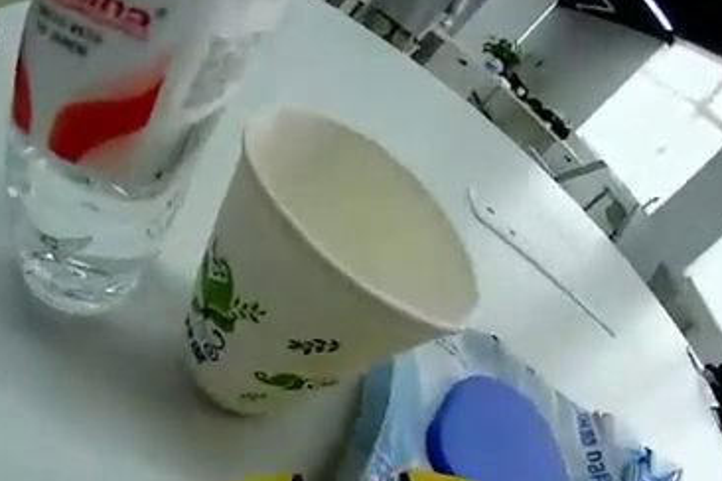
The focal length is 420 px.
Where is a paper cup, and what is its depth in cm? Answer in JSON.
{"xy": [336, 267], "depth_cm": 8.0}
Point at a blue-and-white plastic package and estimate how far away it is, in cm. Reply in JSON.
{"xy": [612, 470], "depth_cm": 22.1}
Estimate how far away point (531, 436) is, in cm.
20.7
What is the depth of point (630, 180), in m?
3.17
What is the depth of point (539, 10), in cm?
440.5
